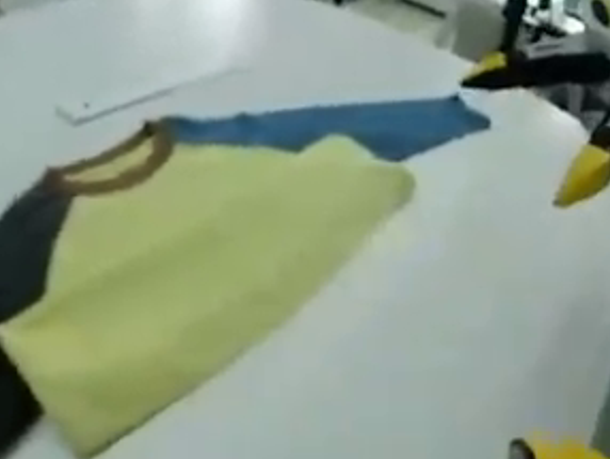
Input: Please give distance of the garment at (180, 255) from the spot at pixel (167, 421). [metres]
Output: Approximately 0.130m.
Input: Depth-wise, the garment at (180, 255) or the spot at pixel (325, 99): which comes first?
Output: The garment at (180, 255).
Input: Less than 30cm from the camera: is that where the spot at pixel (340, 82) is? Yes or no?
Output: No.
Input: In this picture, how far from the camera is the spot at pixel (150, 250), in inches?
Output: Approximately 12.7in.
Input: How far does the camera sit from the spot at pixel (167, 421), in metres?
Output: Approximately 0.232m.
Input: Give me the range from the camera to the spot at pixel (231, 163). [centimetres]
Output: Approximately 42.7cm.
